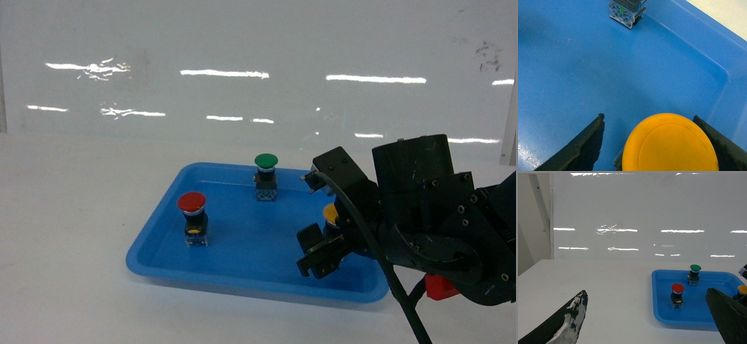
- Side offset from my fingertips to the yellow cap at 672,142, in cm?
- right: 1 cm
